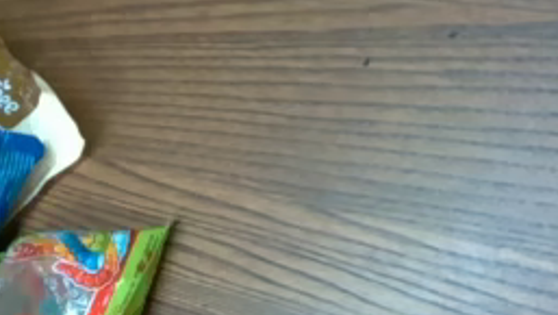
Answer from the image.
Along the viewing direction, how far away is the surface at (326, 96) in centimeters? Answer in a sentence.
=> From the look of it, the surface at (326, 96) is 40.3 centimetres from the camera.
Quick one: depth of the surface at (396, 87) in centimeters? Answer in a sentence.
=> From where the picture was taken, the surface at (396, 87) is about 39.5 centimetres away.
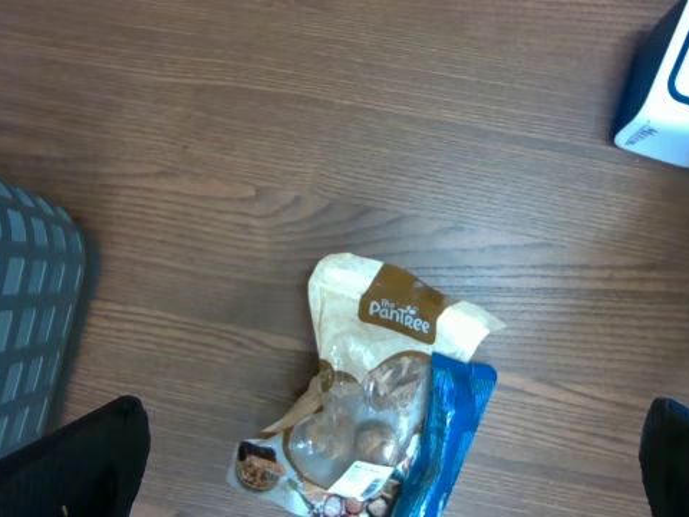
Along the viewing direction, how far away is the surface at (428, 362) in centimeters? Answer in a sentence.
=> From the look of it, the surface at (428, 362) is 36.9 centimetres from the camera.
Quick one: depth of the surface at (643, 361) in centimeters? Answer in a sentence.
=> From where the picture was taken, the surface at (643, 361) is about 38.6 centimetres away.
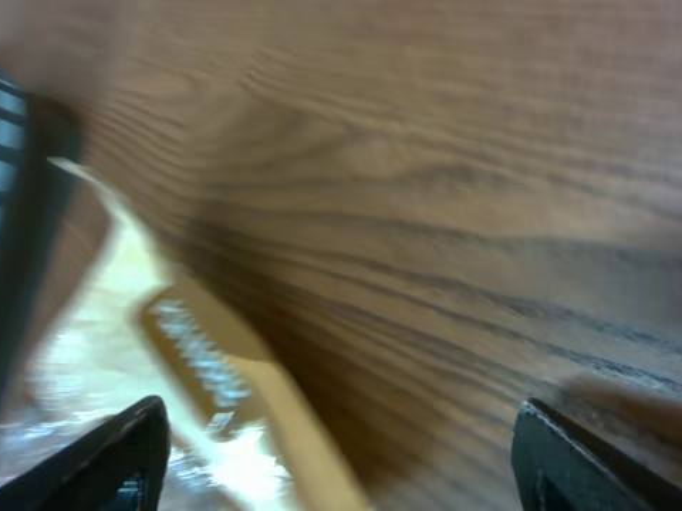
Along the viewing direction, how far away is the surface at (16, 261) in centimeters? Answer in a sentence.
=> From the look of it, the surface at (16, 261) is 34.2 centimetres from the camera.
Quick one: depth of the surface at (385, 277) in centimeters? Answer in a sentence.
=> From where the picture was taken, the surface at (385, 277) is about 15.6 centimetres away.
